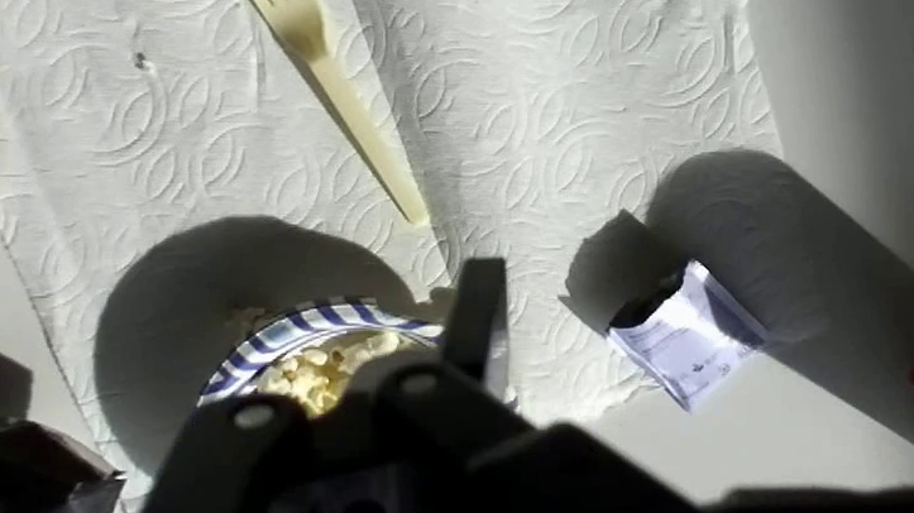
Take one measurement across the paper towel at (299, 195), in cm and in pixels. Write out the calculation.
Real span ≈ 35.4 cm
Edges: (22, 275), (755, 65)
Apparent span = sqrt((755 - 22)^2 + (275 - 65)^2) = 762 px
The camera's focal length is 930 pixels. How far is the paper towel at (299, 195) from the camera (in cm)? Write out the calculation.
Distance from the camera = focal length * real span / apparent span = 930 * 35.4 / 762 = 43.2 cm
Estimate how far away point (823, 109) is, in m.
0.468
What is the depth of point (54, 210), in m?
0.415
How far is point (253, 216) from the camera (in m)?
0.429
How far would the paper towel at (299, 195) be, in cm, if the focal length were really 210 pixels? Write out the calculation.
Distance from the camera = focal length * real span / apparent span = 210 * 35.4 / 762 = 9.8 cm
